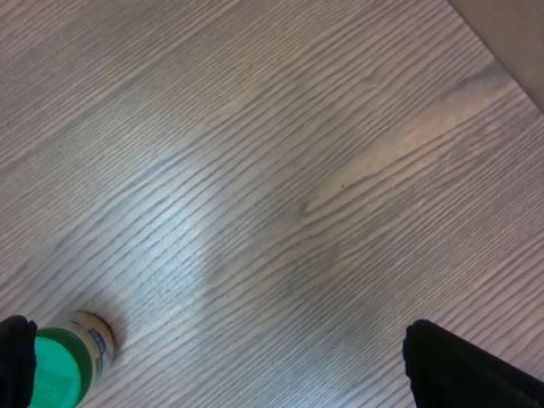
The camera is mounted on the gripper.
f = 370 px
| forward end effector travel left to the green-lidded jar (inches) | 5.2 |
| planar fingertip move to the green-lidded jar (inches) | 4.6 to the left, 5.5 down |
